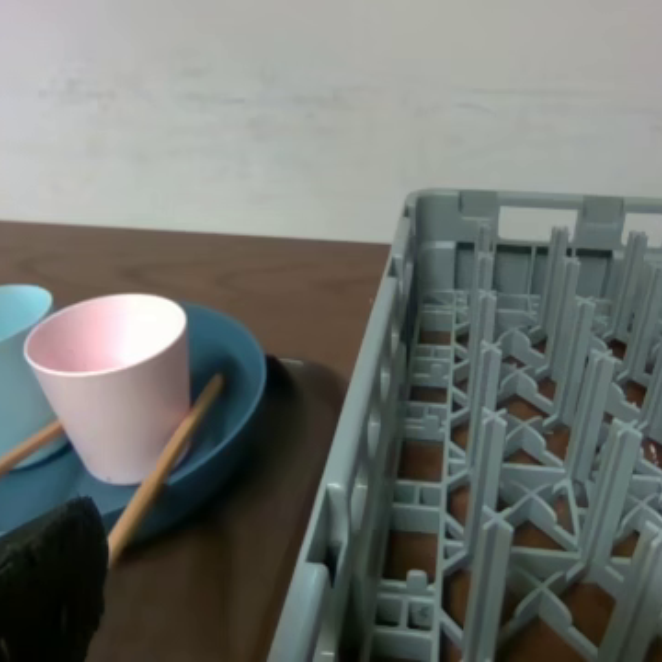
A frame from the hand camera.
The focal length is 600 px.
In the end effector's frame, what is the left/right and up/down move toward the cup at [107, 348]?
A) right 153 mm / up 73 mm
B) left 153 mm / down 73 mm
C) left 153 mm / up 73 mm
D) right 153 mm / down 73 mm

B)

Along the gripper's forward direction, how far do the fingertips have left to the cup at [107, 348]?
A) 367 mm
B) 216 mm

B)

